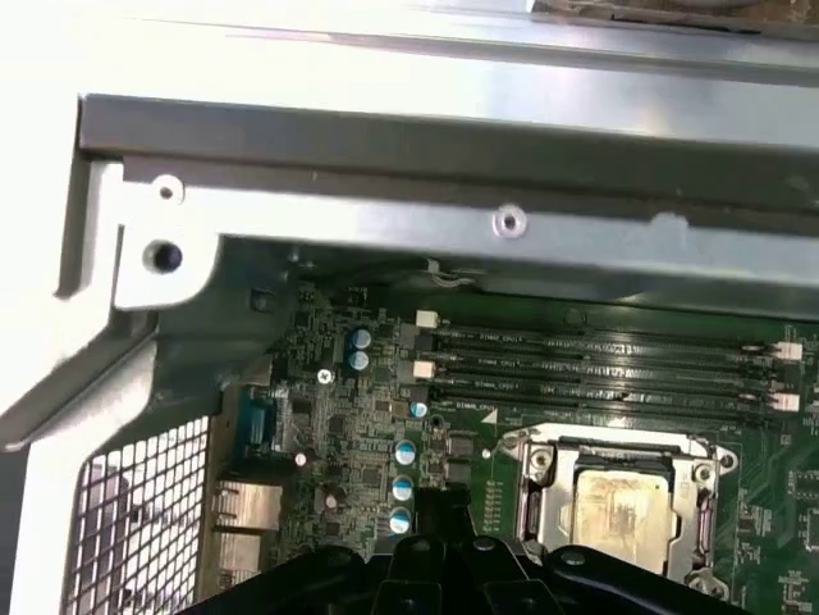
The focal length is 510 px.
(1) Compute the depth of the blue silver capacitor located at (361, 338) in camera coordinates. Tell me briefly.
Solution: Close to 21.3cm.
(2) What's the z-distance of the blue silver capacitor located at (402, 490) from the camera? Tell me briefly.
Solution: Somewhere near 21.0cm.
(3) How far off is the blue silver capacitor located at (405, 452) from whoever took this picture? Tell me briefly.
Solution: Close to 21.0cm.
